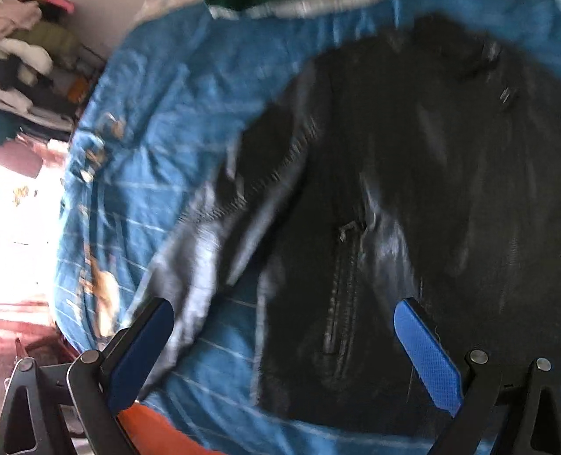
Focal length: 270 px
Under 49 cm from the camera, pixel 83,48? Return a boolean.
false
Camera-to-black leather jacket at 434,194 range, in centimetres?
approximately 24.4 cm
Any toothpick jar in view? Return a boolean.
false
